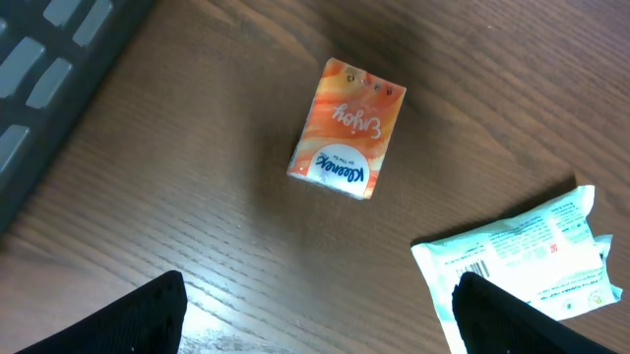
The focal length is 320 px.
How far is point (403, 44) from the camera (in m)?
0.229
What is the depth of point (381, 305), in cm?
21.7
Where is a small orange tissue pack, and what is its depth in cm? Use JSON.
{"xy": [357, 101], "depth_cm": 19.3}
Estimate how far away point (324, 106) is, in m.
0.192
